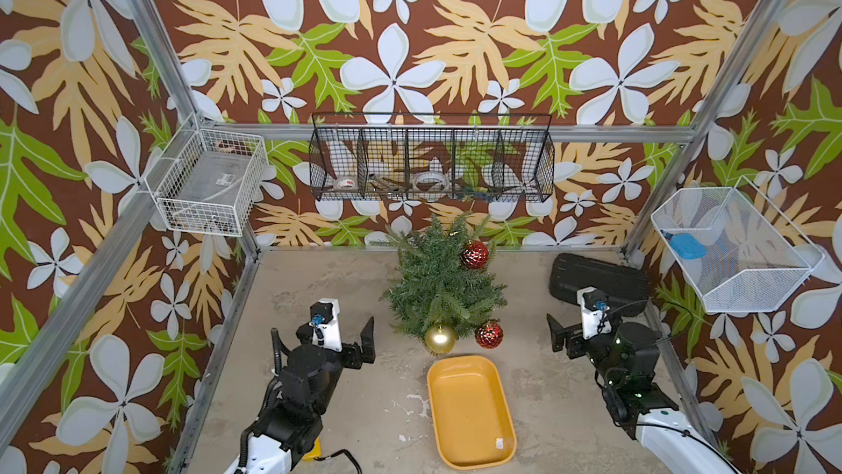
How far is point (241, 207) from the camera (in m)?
0.825
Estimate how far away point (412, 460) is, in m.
0.843
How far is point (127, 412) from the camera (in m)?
0.729
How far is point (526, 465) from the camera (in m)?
0.835
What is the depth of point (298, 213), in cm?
117.0
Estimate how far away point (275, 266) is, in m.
1.199
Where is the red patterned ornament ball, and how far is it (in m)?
(475, 254), 0.735 m
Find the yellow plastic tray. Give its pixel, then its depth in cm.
(474, 430), 85.8 cm
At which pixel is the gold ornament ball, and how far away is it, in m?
(440, 338), 0.730 m
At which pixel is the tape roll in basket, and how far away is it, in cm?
(438, 179), 99.5 cm
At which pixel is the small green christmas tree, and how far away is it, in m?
(430, 283), 0.782 m
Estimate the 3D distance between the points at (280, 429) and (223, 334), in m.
0.622
